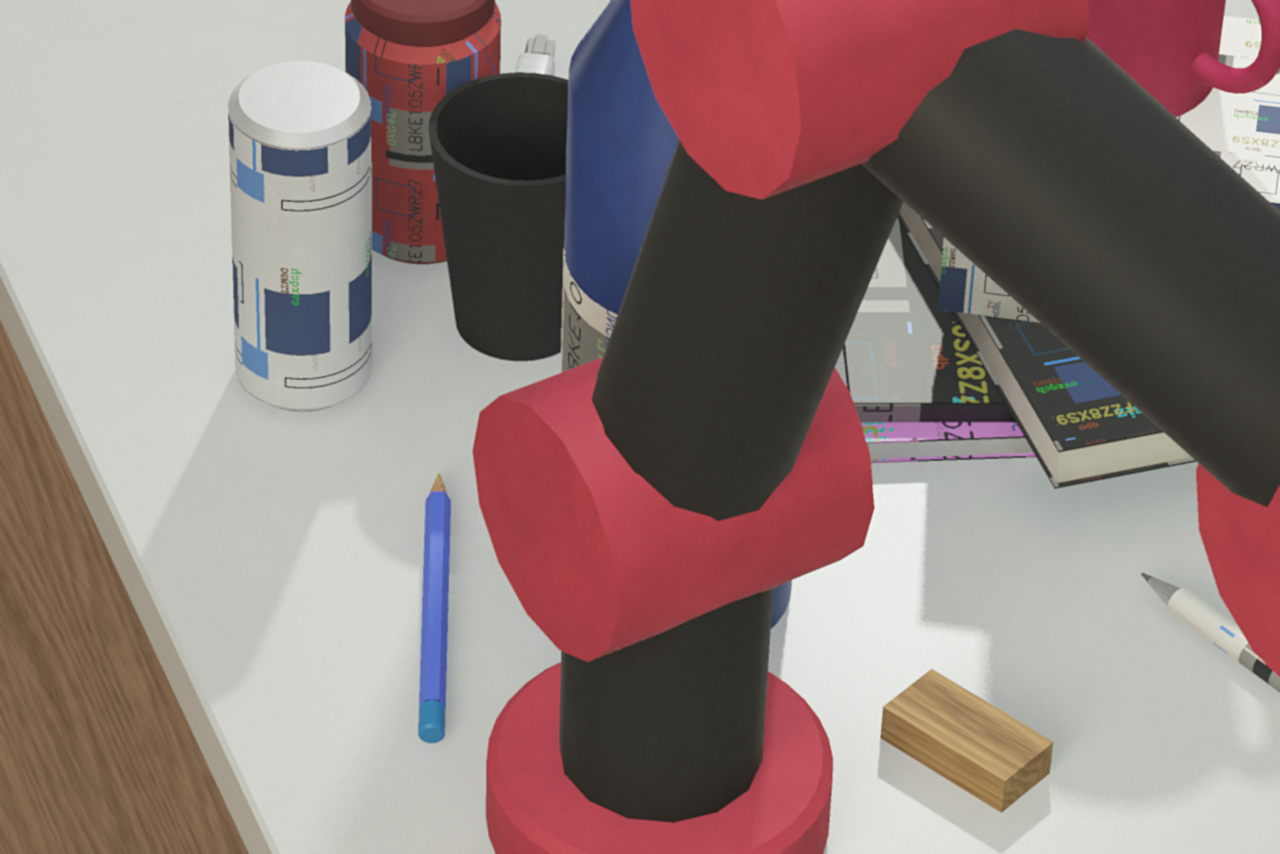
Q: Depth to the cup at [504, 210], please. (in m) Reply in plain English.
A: From the lens, the cup at [504, 210] is about 1.94 meters away.
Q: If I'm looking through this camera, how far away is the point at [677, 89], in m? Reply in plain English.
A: The point at [677, 89] appears at a camera distance of 1.50 meters.
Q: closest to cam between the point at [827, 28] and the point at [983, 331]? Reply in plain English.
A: Of the point at [983, 331] and the point at [827, 28], the one nearer the lens is the point at [827, 28].
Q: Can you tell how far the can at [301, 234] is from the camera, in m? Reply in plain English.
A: Measured from the camera, the can at [301, 234] is 1.91 meters away.
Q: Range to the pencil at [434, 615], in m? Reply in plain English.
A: The pencil at [434, 615] is at a depth of 1.87 meters.
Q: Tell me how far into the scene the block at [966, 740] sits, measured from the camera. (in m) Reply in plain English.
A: Relative to the camera, the block at [966, 740] sits at a depth of 1.82 meters.
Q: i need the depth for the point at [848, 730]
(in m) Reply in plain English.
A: From where the picture was taken, the point at [848, 730] is about 1.84 meters away.
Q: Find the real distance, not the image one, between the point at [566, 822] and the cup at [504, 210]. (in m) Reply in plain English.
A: The vector from the point at [566, 822] to the cup at [504, 210] has a length of 0.29 meters.
